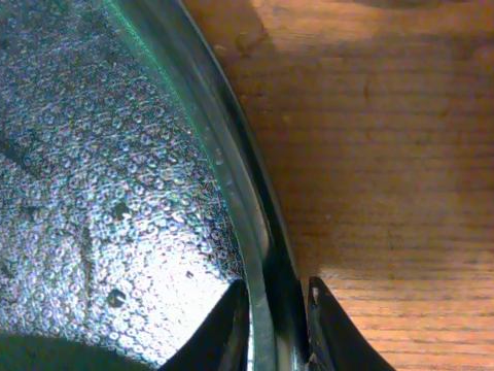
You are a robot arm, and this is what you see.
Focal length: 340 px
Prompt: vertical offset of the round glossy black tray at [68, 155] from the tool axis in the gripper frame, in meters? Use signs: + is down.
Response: -0.038

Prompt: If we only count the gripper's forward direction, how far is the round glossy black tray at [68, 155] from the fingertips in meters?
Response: 0.020

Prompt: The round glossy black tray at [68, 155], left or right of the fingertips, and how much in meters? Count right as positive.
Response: -0.059

